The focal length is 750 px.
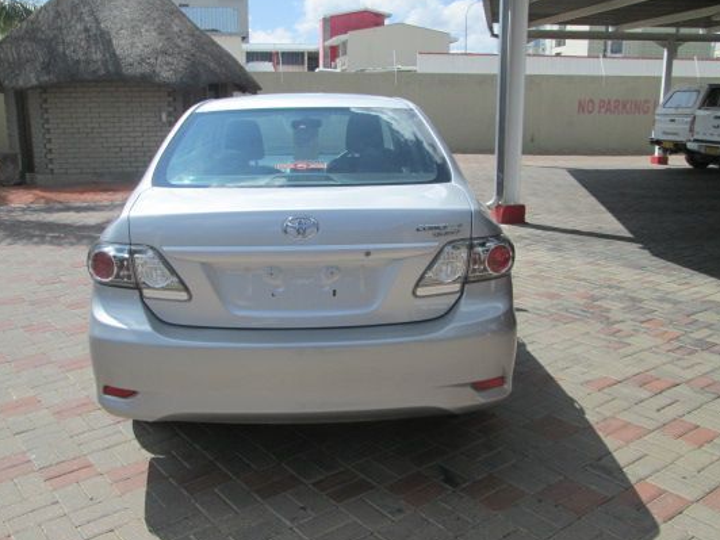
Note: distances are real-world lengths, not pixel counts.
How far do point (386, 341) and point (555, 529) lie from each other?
1.00m

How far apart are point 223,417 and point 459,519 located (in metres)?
1.04

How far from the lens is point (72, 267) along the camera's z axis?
25.2ft

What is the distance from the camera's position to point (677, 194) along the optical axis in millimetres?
13635

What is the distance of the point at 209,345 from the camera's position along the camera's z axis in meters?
2.92

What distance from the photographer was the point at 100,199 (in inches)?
525

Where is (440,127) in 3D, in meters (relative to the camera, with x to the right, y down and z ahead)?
(2.54, -4.49, 24.06)

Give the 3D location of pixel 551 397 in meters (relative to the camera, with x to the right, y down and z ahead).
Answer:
(1.08, 0.72, 4.26)

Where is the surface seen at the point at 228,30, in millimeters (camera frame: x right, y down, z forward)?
(-9879, -17905, 56597)

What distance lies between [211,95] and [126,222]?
14747mm

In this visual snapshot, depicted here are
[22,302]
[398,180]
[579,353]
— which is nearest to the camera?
[398,180]

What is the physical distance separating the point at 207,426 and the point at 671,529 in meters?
2.20

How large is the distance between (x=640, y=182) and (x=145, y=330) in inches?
567

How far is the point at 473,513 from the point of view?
308 centimetres

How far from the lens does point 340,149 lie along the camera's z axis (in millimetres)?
3906

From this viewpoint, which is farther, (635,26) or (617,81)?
(617,81)

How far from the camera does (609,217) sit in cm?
1102

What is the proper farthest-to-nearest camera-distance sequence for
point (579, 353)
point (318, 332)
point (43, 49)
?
point (43, 49) → point (579, 353) → point (318, 332)

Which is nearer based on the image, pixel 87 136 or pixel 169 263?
pixel 169 263

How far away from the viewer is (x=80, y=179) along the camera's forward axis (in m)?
15.5

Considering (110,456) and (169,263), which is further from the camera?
(110,456)

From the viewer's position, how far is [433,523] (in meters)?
3.02

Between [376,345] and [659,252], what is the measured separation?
637cm
